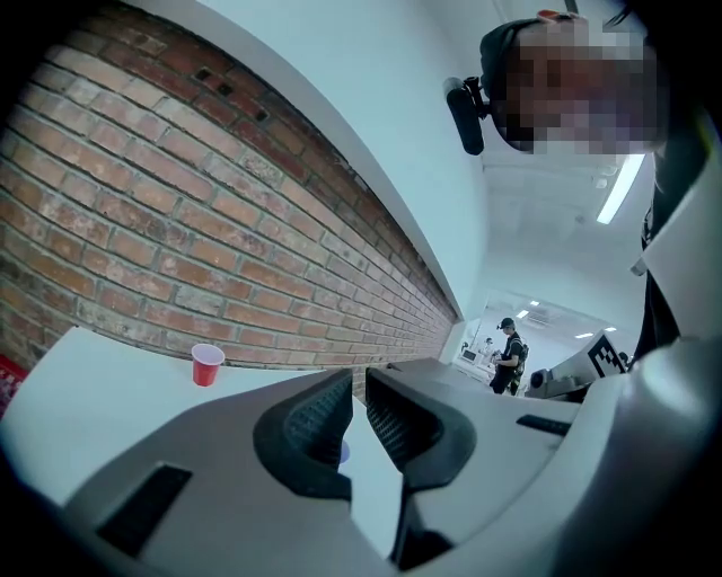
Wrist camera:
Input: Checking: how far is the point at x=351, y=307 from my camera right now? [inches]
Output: about 28.4 in
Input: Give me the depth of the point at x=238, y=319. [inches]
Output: about 16.0 in
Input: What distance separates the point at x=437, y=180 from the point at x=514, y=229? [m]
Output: about 2.728 m
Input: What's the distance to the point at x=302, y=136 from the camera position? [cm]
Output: about 38.3 cm
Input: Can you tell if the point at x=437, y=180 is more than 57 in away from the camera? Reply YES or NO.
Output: NO
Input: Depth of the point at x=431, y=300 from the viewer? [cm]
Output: about 142.8 cm
